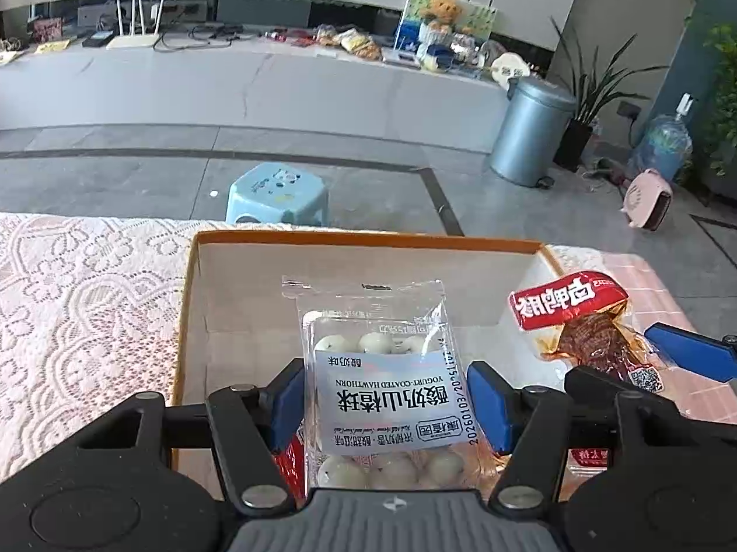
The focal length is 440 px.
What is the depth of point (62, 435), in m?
0.243
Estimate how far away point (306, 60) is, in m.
1.381
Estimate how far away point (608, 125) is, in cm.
212.2
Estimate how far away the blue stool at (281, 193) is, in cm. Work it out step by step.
Real size ~ 23.4 cm
Opposite edges: (229, 192), (327, 194)
Apparent size = sqrt((327 - 229)**2 + (194 - 192)**2) = 98 px
Depth = focal length * real size / apparent size = 440 * 23.4 / 98 = 105.1 cm
